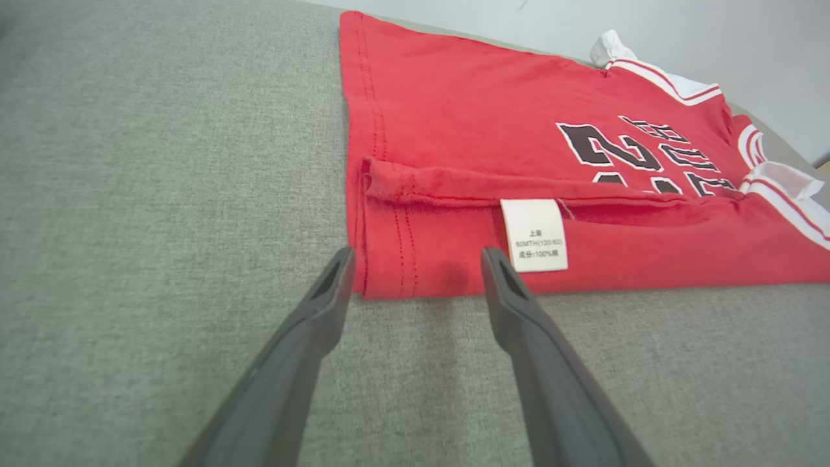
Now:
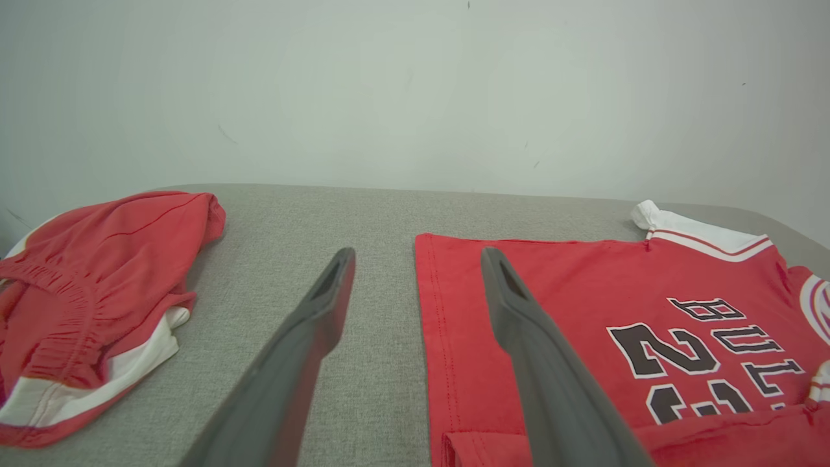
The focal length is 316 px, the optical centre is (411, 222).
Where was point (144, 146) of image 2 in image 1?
out of view
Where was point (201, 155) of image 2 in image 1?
out of view
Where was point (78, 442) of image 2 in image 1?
out of view
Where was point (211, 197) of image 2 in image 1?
out of view
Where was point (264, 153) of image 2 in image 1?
out of view
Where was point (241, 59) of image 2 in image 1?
out of view
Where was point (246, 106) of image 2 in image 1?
out of view
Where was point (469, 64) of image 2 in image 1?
out of view
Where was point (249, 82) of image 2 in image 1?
out of view
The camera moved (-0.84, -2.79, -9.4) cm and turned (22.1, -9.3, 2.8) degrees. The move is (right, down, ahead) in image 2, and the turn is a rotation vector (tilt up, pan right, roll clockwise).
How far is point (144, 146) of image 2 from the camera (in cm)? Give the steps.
Same point in image 1: out of view, so can't triangulate
Estimated depth ≈ 51.6 cm
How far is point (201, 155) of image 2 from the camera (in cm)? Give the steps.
Same point in image 1: out of view, so can't triangulate
Estimated depth ≈ 53.3 cm
